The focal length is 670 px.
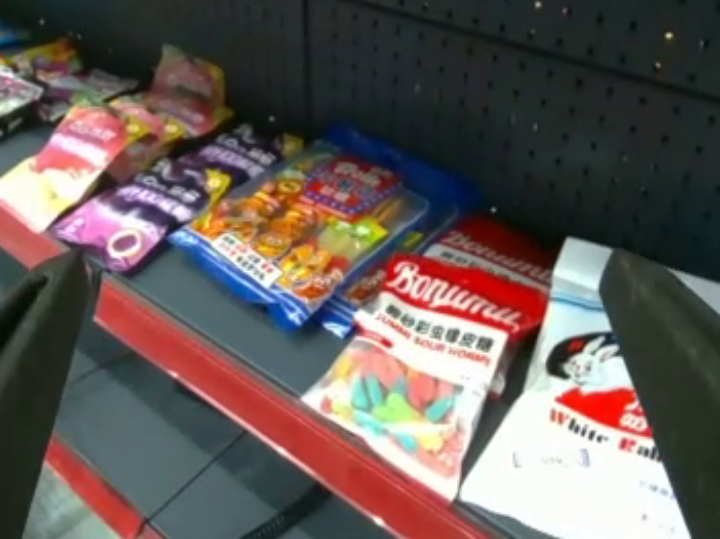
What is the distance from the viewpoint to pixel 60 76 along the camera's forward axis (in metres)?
0.890

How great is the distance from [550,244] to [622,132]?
123 mm

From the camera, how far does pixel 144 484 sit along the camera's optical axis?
89.2cm

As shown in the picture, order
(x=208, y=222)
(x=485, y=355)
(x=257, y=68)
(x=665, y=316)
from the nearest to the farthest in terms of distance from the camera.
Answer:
(x=665, y=316) → (x=485, y=355) → (x=208, y=222) → (x=257, y=68)

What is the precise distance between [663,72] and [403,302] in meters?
0.255

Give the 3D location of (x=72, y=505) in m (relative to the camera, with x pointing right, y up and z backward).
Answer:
(-0.430, -0.356, -0.969)

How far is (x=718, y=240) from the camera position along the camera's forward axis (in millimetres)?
579

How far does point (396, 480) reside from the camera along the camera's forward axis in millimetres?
460

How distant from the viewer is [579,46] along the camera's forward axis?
55.7cm

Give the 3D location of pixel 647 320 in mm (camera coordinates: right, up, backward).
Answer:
(47, -9, -118)

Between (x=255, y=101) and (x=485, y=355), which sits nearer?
(x=485, y=355)

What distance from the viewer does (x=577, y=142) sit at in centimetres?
60.0

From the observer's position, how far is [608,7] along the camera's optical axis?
530 mm

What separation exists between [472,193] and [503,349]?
0.225 metres

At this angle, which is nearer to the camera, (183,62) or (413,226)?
(413,226)

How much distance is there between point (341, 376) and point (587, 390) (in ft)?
0.557

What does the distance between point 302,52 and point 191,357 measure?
356mm

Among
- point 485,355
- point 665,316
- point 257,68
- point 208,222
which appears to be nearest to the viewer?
point 665,316

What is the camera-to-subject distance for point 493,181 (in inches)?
26.34

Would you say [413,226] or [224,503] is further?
[224,503]

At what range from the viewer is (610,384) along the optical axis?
0.477m

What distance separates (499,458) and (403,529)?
0.083 metres

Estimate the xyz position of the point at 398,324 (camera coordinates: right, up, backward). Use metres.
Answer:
(0.030, -0.043, -0.522)
